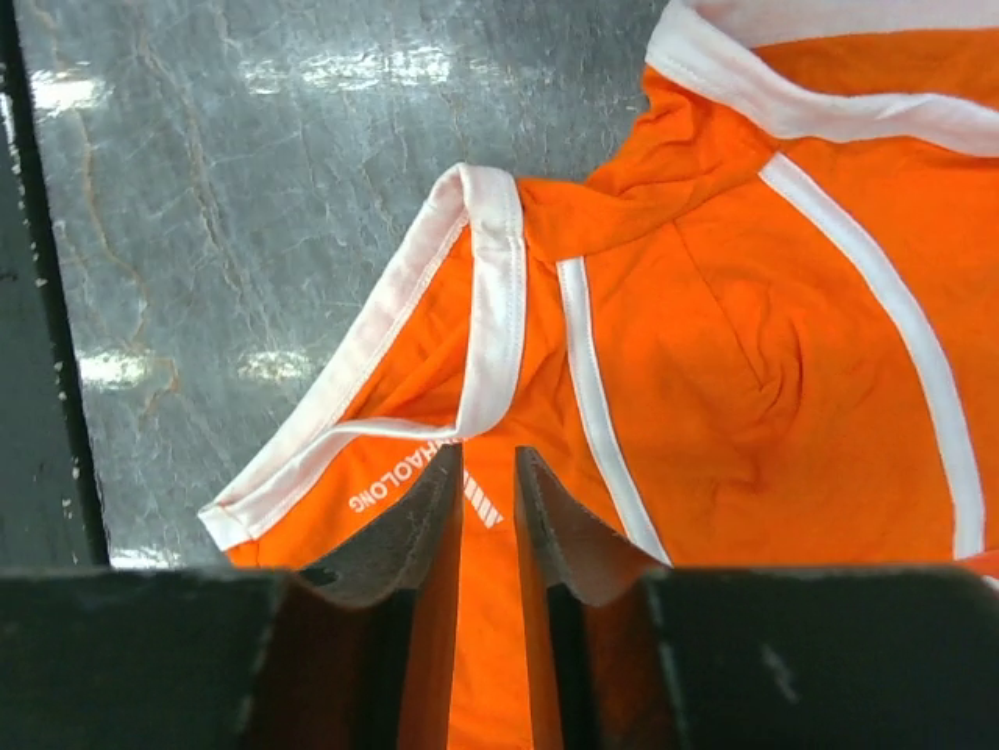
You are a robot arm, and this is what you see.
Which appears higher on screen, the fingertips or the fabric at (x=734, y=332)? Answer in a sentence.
The fabric at (x=734, y=332) is higher in the camera image.
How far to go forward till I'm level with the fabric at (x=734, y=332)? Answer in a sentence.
Counting only the direction the gripper points, the fabric at (x=734, y=332) is ahead of the jaw tips by 59 millimeters.
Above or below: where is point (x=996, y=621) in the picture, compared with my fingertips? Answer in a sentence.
In the picture, point (x=996, y=621) is below the fingertips.
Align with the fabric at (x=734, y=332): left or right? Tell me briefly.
The fabric at (x=734, y=332) lies to the gripper's right.
